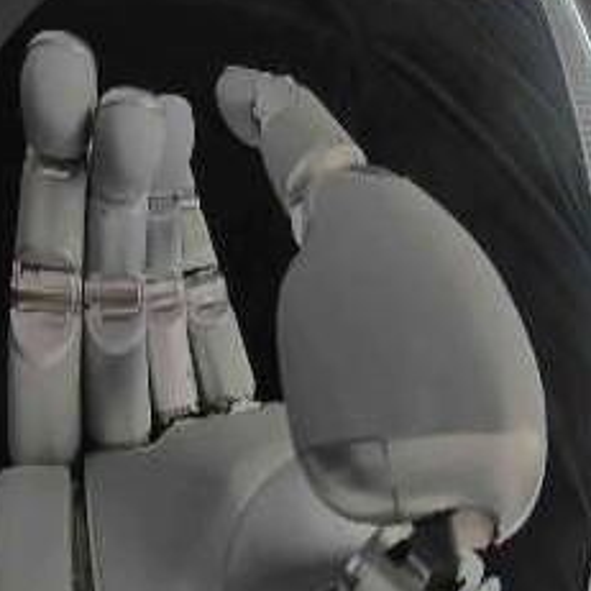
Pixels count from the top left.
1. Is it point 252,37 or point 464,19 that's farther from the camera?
Looks like point 464,19.
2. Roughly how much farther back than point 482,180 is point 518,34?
Point 518,34 is farther by 47.4 cm.
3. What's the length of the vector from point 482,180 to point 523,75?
About 83.8 cm.
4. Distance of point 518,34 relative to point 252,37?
Estimated: 164.9 cm.
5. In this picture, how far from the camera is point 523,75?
135.1 cm from the camera.
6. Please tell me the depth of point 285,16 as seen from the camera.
Estimated at 84.2 cm.
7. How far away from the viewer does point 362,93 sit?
Looks like 88.0 cm.
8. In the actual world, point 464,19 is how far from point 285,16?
It's about 94.7 cm.
